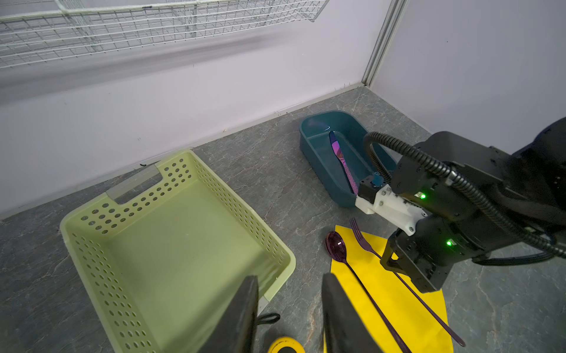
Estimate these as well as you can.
**Camera distance of pixel <228, 239>?**
Looks like 37.5 cm.

**Checking: how far is the green basket at pixel <98, 268> from my camera right now?**
29.0 cm.

**Okay, how far behind pixel <312, 232> does pixel <326, 20> sit?**
Pixel <326, 20> sits 13.4 cm further back.

**Pixel <507, 242> — depth?**
It's roughly 18.4 cm from the lens.

**Could you estimate how far pixel <160, 13> is from the camera?**
It's roughly 21.2 cm from the lens.

